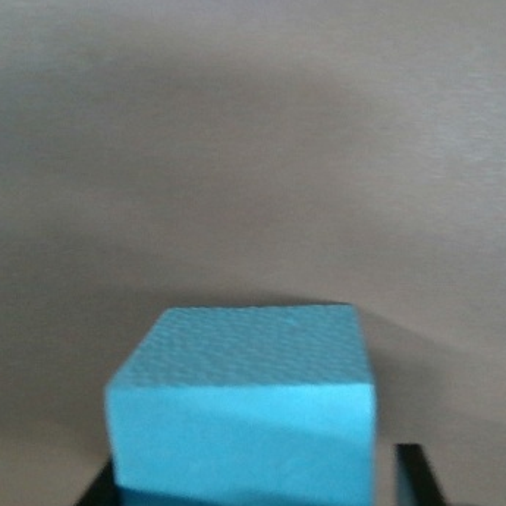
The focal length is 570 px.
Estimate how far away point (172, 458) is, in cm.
12.2
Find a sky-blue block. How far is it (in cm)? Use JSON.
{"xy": [241, 408], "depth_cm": 12.0}
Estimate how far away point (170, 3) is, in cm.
15.7
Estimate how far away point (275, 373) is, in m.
0.126
